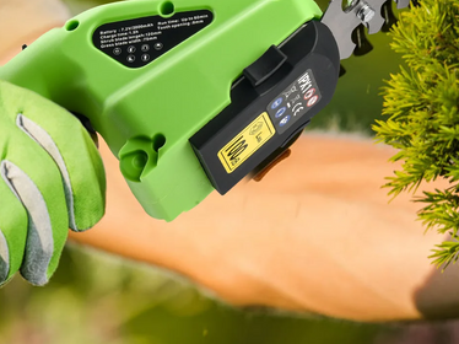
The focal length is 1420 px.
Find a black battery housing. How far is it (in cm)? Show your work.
Position in the image: (269, 106)
Opposite edges: (209, 177), (331, 33)
Size in pixels = √((331 − 209)² + (177 − 33)²) = 189 px
True size ≈ 8.7 cm
Distance from the camera = focal length × true size ÷ size in pixels = 1420 × 8.7 ÷ 189 = 65.4 cm
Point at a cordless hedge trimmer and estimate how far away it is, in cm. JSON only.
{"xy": [204, 81], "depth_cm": 64.5}
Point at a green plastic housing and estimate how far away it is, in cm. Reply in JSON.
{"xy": [117, 113], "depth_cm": 65.3}
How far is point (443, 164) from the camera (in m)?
0.584
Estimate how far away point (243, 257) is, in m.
0.909
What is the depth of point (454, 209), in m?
0.600
